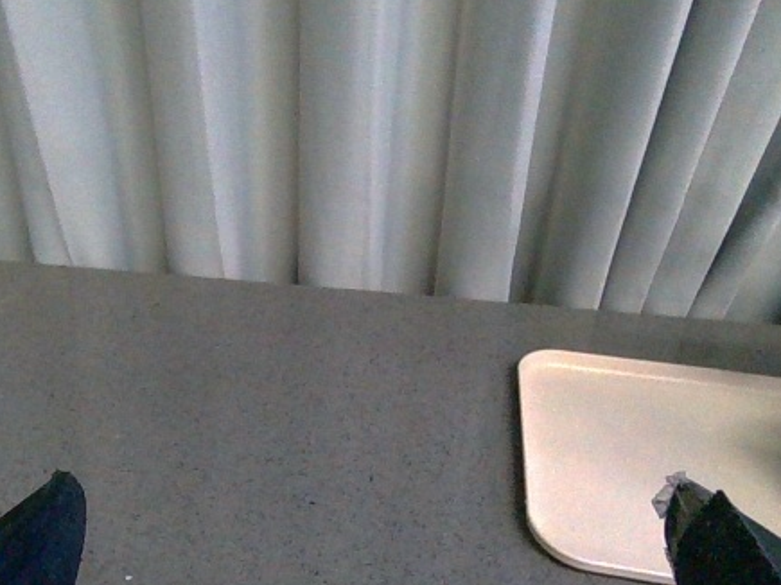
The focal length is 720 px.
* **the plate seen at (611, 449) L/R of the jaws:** Right
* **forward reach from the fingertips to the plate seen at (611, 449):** 31.3 cm
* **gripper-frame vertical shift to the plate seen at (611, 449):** 23.5 cm down
